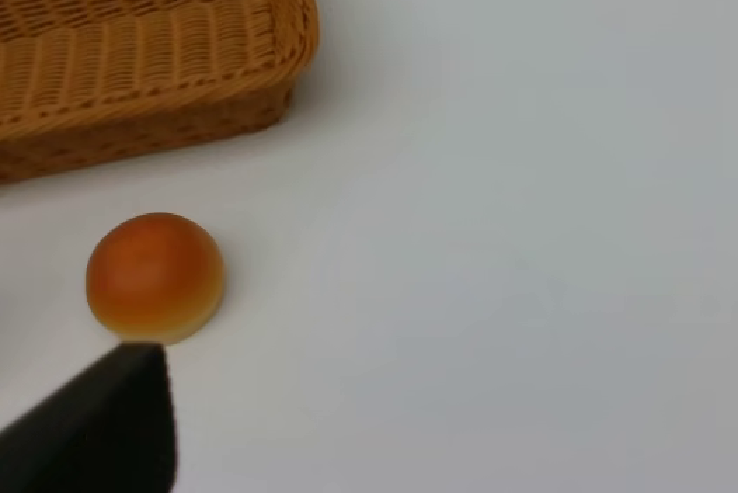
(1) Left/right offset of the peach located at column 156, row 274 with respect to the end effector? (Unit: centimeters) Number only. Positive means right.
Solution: -14.4
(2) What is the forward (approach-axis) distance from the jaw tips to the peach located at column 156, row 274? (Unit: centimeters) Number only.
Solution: 26.5
